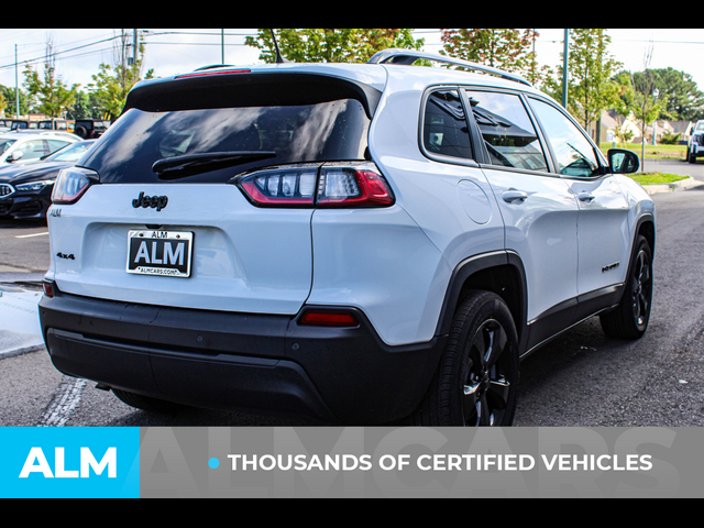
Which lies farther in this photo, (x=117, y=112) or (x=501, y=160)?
(x=117, y=112)

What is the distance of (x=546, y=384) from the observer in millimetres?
4117

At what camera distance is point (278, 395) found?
2414mm

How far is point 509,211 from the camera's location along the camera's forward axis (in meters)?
3.13

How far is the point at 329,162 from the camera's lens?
2.45m

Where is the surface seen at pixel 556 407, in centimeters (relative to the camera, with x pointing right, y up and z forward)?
(110, -77, 371)

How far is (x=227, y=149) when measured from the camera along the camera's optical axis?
2.60 m

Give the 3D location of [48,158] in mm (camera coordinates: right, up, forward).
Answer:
(-5941, 2059, 13492)

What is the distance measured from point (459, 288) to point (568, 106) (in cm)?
2398

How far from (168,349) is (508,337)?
4.96 ft

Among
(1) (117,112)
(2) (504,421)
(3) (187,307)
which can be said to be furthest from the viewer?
(1) (117,112)

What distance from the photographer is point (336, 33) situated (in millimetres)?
15086

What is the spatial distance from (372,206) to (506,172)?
43.6 inches

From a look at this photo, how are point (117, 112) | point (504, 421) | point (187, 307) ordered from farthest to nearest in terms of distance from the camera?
point (117, 112) → point (504, 421) → point (187, 307)

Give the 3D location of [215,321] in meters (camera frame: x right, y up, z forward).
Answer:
(-0.49, -0.21, 2.47)

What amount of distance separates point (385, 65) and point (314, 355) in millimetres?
1310

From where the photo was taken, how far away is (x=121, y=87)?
30.9m

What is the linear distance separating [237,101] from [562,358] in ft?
9.89

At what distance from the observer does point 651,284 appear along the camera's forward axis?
5.32 metres

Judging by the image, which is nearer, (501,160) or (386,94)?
(386,94)

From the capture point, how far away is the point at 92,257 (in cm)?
283

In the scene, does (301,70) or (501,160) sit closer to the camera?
(301,70)

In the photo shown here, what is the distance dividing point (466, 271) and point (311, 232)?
72cm
